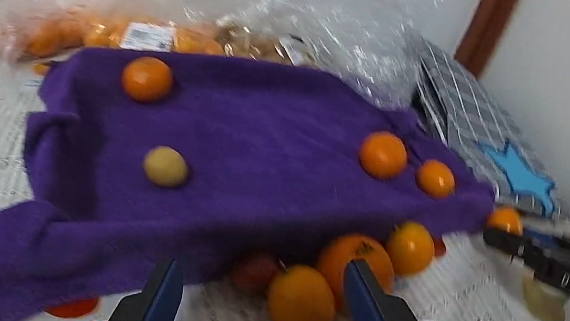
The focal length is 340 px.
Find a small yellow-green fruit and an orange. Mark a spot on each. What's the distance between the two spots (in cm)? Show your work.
Small yellow-green fruit: at (164, 166), depth ~ 18.9 cm
Orange: at (300, 294), depth ~ 14.2 cm
Difference in the image plane ~ 9.5 cm
Depth difference = 18.9 - 14.2 = 4.7 cm
Straight-line distance = sqrt(difference in the image plane**2 + depth difference**2) = sqrt(9.5**2 + 4.7**2) = 10.6 cm
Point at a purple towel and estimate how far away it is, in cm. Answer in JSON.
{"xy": [269, 139], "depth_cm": 27.4}
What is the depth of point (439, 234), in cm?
24.0
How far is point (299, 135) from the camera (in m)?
0.292
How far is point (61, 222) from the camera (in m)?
0.118
